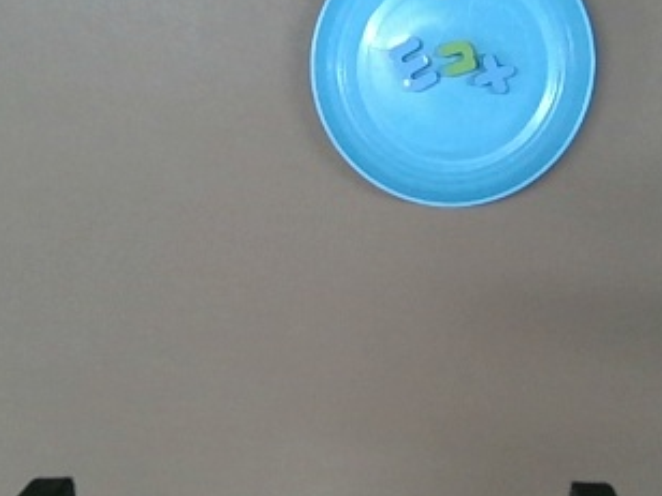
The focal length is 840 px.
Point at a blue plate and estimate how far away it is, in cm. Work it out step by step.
Position in the image: (450, 50)
Opposite edges: (312, 63), (596, 63)
Span in pixels = 596 − 312 = 284 px
Actual span ≈ 19.9 cm
Distance = focal length × actual span / span in pixels = 840 × 19.9 / 284 = 58.9 cm
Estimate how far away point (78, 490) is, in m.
0.690
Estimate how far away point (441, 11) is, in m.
0.597
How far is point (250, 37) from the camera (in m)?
0.618
